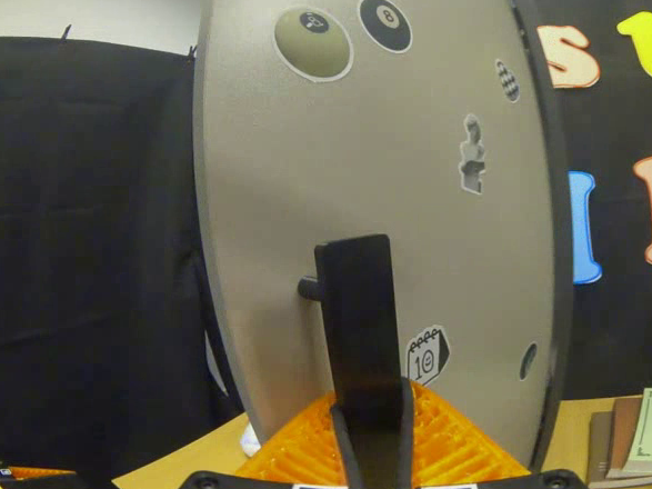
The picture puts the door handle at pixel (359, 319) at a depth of 0.12 m.
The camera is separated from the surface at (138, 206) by 0.76 m.
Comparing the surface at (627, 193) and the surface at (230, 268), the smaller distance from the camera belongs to the surface at (230, 268).
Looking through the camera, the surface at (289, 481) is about 0.08 m away.
